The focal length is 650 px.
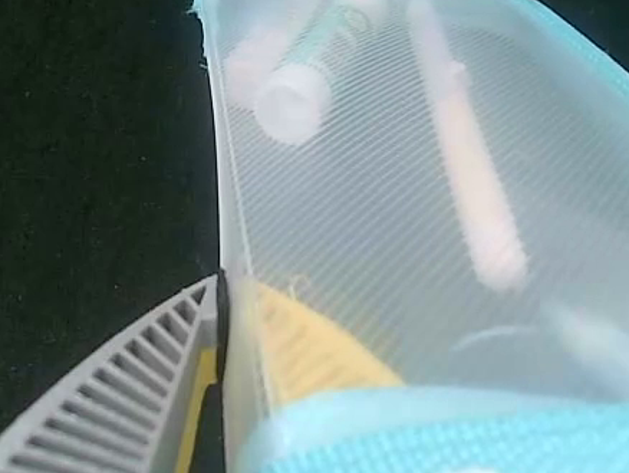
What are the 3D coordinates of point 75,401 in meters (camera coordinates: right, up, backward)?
(-0.035, -0.024, -0.095)

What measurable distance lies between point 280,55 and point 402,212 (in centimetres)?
7.6

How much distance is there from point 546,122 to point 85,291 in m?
0.18

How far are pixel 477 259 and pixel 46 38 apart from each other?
0.572ft

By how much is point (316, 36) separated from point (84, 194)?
0.11 m

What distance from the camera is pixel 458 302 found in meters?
0.22

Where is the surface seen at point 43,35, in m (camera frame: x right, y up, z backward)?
(-0.099, 0.074, -0.235)

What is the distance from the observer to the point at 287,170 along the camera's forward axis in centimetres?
22.7

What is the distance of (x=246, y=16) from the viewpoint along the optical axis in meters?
0.24

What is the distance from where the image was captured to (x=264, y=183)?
223mm

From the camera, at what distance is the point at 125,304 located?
0.761ft

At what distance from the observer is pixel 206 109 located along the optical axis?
0.24 metres

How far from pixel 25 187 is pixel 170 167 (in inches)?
2.05

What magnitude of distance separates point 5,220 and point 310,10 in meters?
0.14

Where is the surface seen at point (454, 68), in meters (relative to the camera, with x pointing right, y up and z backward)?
(0.056, 0.067, -0.258)

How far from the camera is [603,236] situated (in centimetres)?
23.3

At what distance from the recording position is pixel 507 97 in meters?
0.25

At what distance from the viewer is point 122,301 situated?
23.2cm
